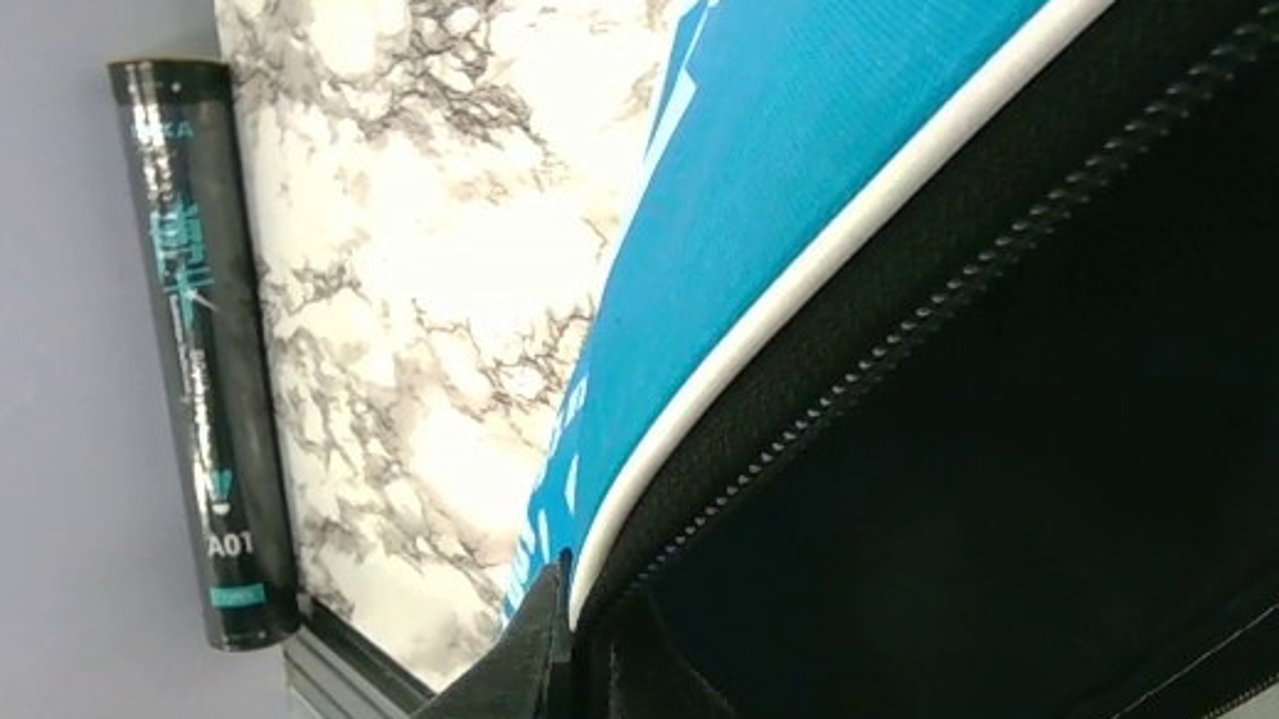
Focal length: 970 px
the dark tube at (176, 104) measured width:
6cm
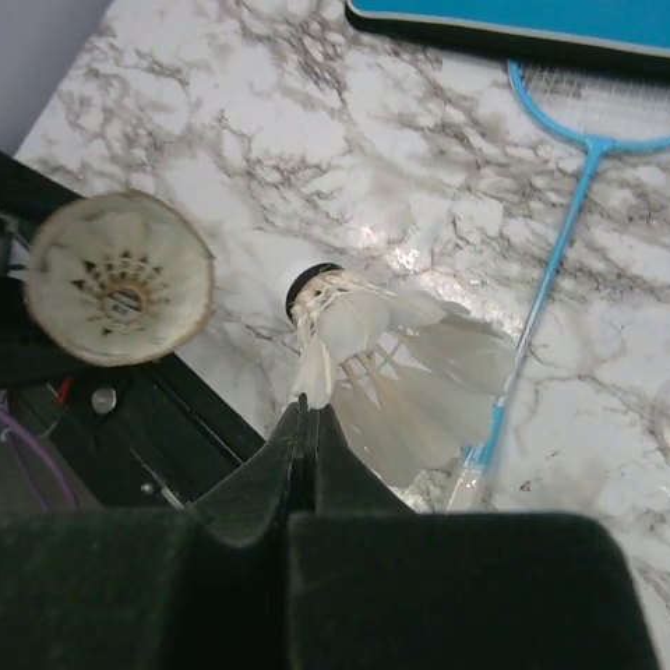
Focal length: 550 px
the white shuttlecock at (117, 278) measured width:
7cm
